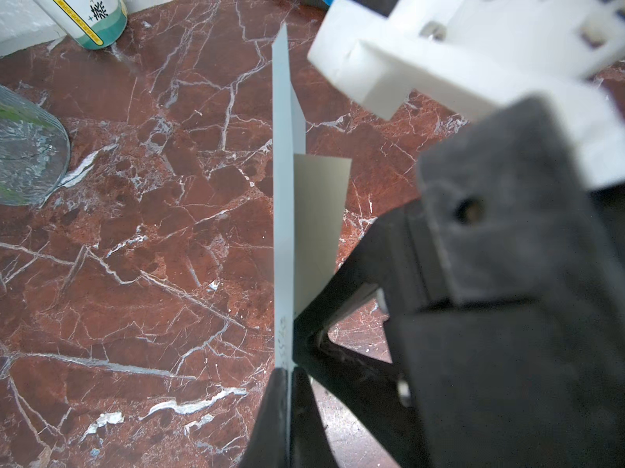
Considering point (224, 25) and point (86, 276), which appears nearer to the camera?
point (86, 276)

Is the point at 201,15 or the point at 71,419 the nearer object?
the point at 71,419

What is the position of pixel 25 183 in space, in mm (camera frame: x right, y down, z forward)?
(-333, -55, 274)

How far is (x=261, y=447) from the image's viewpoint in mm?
61

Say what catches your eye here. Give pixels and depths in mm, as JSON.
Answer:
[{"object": "envelope", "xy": [281, 202], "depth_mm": 75}]

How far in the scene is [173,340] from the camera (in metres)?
0.291

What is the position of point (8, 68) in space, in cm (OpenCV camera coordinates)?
(-42.0, -21.5, 32.3)

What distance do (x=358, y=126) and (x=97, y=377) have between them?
415mm

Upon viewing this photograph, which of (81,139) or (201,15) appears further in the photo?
(201,15)

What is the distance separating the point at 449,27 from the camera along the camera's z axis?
0.253 ft

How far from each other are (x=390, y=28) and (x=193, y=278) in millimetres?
296

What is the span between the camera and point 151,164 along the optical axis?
31.2 cm

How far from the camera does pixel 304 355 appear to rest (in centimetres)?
10.9

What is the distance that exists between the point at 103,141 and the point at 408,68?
0.388 metres

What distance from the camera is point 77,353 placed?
0.286 m

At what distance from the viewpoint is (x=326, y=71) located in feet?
0.283

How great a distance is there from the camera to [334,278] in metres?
0.091

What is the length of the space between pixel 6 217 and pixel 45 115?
0.134m
